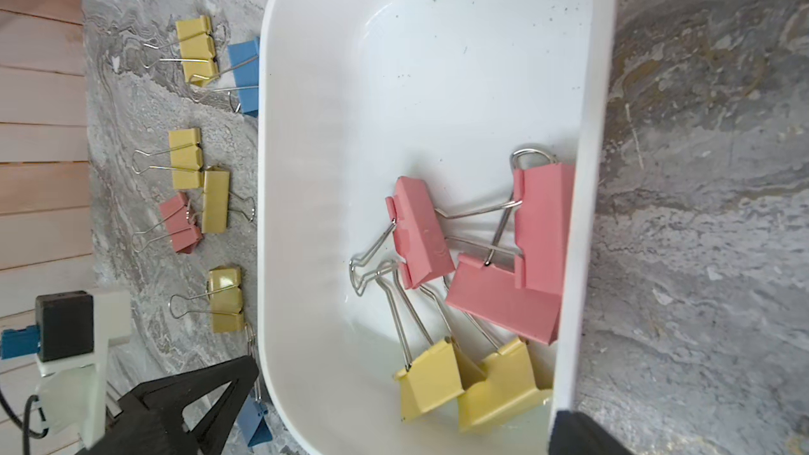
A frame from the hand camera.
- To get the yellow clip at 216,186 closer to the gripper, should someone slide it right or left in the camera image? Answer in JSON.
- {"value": "right"}
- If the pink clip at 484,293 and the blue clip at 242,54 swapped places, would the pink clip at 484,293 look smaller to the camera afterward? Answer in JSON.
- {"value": "yes"}
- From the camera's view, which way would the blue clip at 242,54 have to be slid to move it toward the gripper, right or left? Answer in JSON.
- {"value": "right"}
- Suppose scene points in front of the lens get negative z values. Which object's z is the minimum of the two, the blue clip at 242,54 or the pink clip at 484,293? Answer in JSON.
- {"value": "the blue clip"}
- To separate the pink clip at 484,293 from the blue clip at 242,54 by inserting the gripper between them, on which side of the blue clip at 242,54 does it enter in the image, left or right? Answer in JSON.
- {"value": "right"}
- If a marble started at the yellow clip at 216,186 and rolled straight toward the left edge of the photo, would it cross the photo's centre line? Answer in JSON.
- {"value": "no"}
